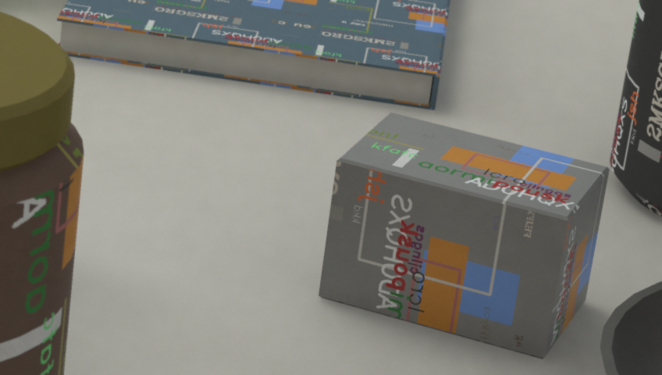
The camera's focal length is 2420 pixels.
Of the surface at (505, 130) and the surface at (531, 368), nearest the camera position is the surface at (531, 368).
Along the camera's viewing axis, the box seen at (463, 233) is 68.2 centimeters out.
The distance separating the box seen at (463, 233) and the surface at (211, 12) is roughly 23.1 centimeters.
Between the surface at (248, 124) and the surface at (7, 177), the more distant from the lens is the surface at (248, 124).
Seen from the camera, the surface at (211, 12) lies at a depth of 88.4 centimeters.
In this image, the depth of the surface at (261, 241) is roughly 73.7 centimeters.
